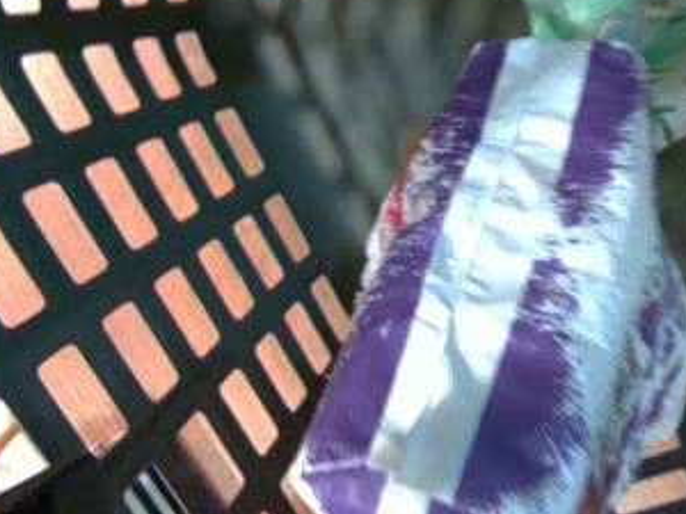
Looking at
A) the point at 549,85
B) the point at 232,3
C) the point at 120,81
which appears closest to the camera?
the point at 549,85

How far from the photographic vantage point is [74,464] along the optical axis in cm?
9.6

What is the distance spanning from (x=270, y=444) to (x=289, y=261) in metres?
0.07

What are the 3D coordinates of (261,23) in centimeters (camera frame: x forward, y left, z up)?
(28.2, 2.9, 8.7)

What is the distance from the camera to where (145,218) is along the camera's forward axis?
222mm

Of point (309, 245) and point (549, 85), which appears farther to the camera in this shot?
point (309, 245)

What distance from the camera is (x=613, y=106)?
0.16 m

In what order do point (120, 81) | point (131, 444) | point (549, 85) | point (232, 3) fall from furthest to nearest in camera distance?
point (232, 3), point (120, 81), point (131, 444), point (549, 85)

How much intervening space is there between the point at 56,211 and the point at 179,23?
9.8 cm

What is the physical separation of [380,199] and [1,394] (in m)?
0.16

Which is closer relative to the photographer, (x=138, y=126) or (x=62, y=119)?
(x=62, y=119)

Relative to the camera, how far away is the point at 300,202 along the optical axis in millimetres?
295

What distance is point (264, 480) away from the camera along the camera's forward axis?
22.5cm

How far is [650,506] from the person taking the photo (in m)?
0.23

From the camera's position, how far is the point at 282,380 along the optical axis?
24.9cm

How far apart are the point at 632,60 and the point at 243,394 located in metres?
0.14

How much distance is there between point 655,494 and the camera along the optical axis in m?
0.23

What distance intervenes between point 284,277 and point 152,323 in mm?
70

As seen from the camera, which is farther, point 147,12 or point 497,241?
point 147,12

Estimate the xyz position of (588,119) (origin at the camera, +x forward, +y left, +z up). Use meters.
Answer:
(0.161, -0.056, 0.031)

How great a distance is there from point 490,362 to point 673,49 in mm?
137

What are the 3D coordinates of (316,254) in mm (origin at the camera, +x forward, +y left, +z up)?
(295, 9, 1)

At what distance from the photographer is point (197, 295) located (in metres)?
0.23
